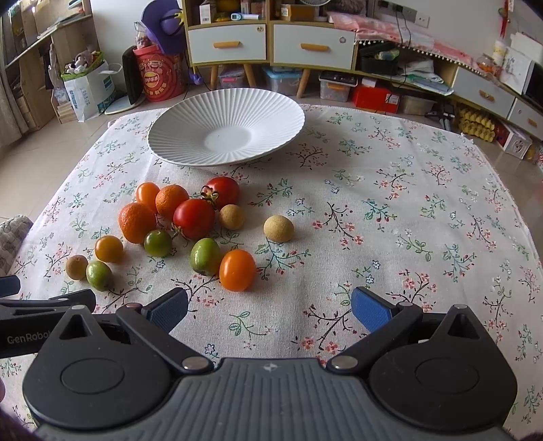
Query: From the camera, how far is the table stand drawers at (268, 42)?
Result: around 34.8 inches
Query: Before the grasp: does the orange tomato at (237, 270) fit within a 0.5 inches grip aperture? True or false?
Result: false
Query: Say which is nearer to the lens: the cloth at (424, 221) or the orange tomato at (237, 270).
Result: the orange tomato
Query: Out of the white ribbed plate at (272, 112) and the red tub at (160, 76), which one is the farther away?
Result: the red tub
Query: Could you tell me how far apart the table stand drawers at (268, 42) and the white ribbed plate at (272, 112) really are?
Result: around 33.4 inches
